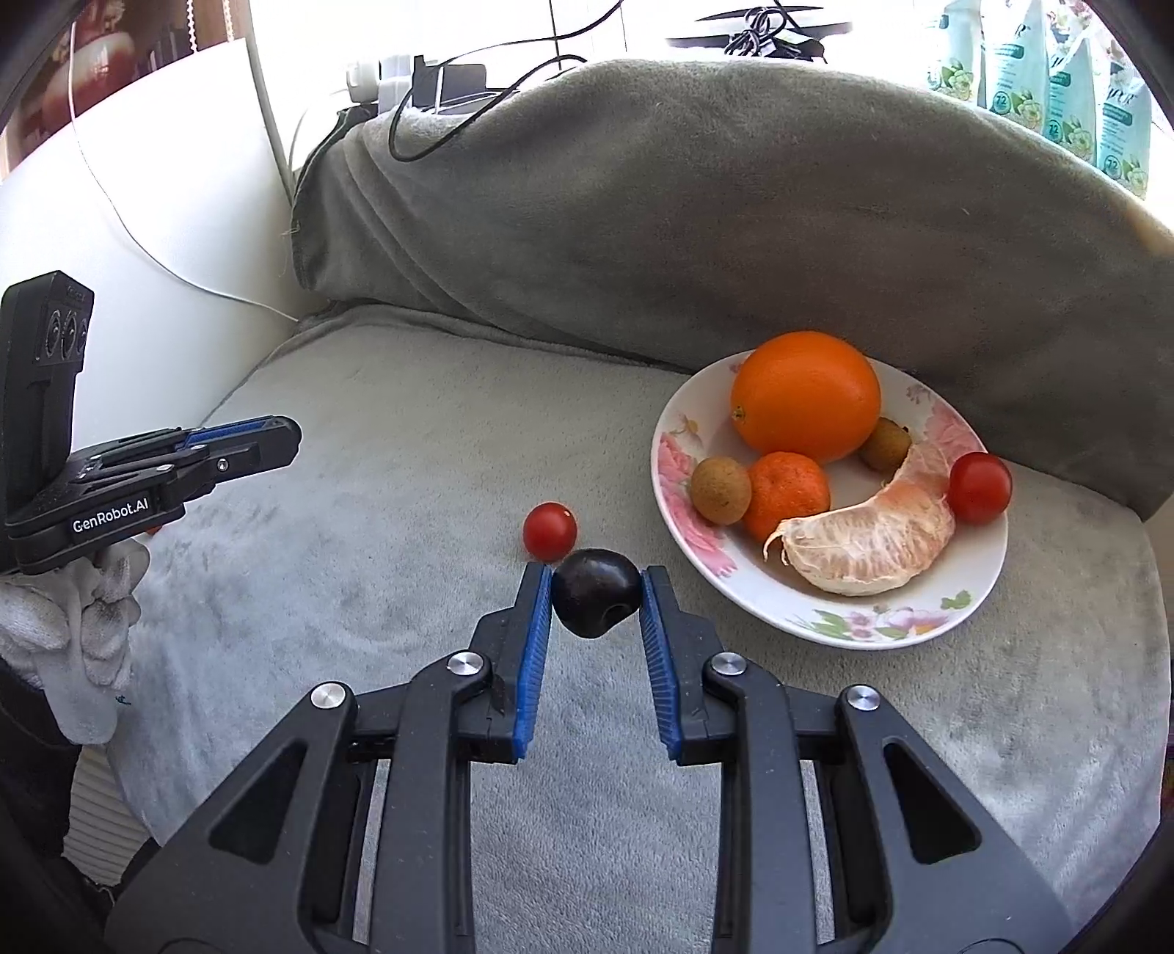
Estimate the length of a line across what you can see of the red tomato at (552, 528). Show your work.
Real span ≈ 2.5 cm
Edges: (529, 552), (569, 512)
Apparent span = √((569 − 529)² + (552 − 512)²) = 57 px
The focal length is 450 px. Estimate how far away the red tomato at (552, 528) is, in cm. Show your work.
Depth = focal length × real span ÷ apparent span = 450 × 2.5 ÷ 57 = 19.7 cm
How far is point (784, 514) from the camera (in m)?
0.17
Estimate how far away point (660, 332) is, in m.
0.27
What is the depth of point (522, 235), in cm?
25.3
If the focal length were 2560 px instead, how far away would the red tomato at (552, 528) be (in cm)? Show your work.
Depth = focal length × real span ÷ apparent span = 2560 × 2.5 ÷ 57 = 112.3 cm
